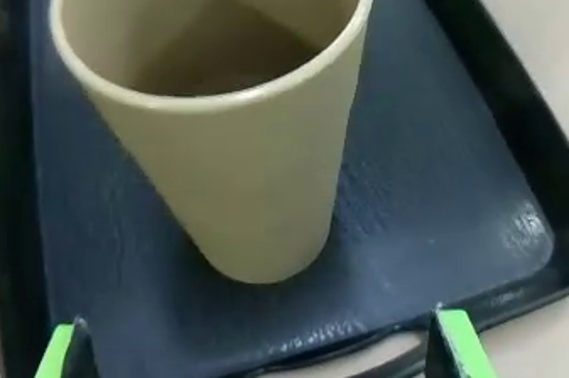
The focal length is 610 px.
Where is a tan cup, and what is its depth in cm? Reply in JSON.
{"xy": [210, 10], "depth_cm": 21.6}
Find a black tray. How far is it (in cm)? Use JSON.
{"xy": [470, 208], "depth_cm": 29.9}
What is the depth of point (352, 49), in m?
0.15
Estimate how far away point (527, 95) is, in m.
0.31
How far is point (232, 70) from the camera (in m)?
0.25
